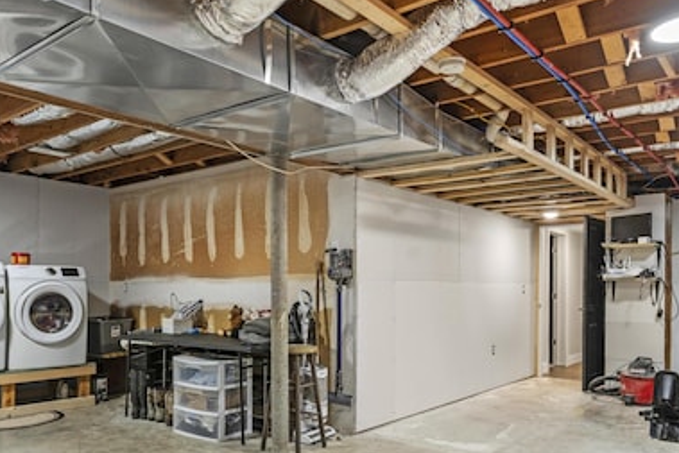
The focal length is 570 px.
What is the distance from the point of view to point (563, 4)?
2.52 metres

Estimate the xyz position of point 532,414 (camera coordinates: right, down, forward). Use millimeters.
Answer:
(1928, 1880, 5540)

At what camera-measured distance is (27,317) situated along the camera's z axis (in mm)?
5530

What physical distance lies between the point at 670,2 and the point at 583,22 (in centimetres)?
36

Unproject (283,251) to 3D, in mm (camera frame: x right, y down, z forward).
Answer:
(-426, 201, 4370)

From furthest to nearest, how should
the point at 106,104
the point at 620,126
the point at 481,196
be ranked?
the point at 481,196, the point at 620,126, the point at 106,104

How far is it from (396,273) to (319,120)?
2.55 meters

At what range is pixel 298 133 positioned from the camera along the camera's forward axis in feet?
10.9

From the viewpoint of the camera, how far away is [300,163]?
4997 mm

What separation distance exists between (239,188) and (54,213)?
8.41 ft

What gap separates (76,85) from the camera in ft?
8.26

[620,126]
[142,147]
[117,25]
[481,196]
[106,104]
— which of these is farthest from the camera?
[481,196]

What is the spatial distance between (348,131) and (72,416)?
409 cm

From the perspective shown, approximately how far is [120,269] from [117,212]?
732 mm

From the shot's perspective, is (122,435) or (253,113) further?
(122,435)

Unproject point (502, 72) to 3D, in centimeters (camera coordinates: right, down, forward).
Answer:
(97, -91, 350)

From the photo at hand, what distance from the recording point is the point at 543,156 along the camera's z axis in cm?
413

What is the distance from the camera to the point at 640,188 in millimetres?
6625

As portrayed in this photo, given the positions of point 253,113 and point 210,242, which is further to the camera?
point 210,242

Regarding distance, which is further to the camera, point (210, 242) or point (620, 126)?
point (210, 242)

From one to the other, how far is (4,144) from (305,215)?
2.79 metres

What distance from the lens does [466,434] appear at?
4774mm

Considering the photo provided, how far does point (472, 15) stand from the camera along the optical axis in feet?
7.79
